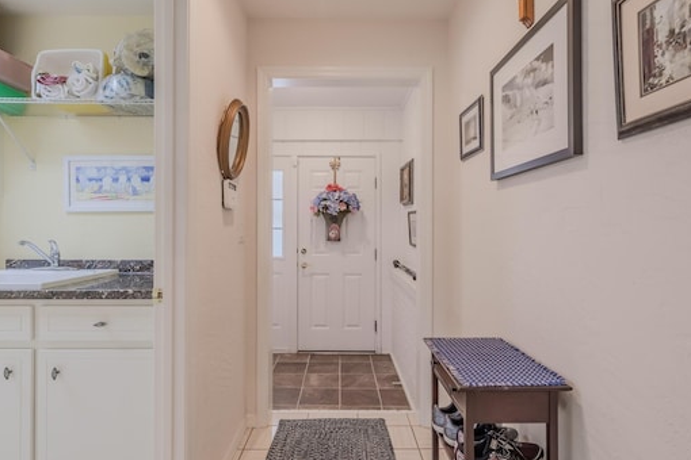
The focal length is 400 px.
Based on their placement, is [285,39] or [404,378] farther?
[404,378]

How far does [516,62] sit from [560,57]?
32 cm

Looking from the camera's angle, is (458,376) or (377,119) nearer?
(458,376)

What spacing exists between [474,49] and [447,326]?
4.93 ft

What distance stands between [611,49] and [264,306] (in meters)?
2.01

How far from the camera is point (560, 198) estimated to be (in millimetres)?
1238

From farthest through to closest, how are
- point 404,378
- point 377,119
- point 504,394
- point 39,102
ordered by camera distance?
point 377,119, point 404,378, point 39,102, point 504,394

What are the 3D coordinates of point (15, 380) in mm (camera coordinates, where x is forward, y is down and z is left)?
(1562, 631, 1380)

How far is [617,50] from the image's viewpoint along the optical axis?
971 millimetres

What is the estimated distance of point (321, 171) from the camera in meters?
3.93

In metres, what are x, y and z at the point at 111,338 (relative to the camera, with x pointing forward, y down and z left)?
(1.61, 0.46, 0.99)

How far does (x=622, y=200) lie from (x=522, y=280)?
1.86 feet

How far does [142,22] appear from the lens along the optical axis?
226 centimetres

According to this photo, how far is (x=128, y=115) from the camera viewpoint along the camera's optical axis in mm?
2193

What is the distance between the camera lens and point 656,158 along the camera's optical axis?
87 cm

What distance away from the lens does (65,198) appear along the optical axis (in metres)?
2.18

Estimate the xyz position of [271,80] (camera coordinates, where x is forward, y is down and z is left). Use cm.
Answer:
(245, -91, 46)

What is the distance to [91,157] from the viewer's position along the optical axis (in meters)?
2.19

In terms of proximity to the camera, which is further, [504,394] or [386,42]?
[386,42]

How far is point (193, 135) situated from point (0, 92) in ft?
4.58

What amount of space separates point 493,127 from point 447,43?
1.02 meters

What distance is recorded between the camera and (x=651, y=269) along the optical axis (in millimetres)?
880

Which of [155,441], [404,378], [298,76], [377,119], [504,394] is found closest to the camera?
[504,394]
